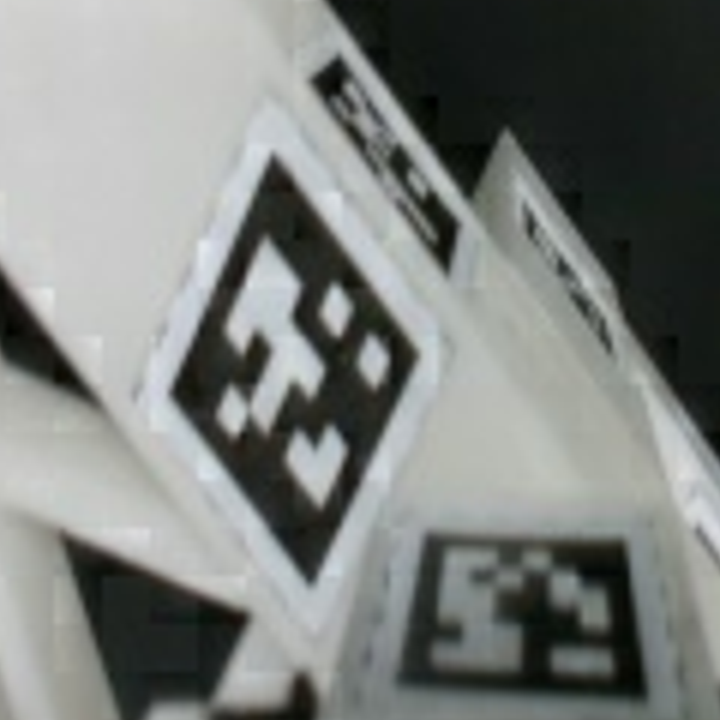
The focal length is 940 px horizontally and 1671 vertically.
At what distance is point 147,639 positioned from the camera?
220mm

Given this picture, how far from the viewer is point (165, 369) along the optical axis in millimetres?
103

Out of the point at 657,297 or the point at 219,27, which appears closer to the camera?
the point at 219,27

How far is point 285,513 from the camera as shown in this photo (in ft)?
0.340

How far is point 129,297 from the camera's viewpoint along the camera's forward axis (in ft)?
0.336

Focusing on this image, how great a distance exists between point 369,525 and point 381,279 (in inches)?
0.60

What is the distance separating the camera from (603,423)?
11.9cm

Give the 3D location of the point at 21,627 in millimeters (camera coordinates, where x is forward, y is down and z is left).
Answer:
(124, 19, 42)

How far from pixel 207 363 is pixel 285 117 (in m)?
0.017

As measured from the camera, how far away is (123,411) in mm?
105

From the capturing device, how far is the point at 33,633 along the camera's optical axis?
0.125m

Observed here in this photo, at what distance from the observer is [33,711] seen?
0.125 metres

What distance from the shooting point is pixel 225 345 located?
10.2 centimetres

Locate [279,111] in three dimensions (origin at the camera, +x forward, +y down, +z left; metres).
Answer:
(0.097, -0.014, 0.008)

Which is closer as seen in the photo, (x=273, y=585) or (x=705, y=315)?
(x=273, y=585)

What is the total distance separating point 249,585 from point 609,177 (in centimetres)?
11.2

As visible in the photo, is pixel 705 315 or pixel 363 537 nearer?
pixel 363 537

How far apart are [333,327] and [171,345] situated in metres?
0.017

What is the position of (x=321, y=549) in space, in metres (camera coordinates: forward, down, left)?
(0.104, 0.011, 0.004)

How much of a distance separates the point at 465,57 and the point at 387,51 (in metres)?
0.016

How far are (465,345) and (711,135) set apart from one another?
11.1cm
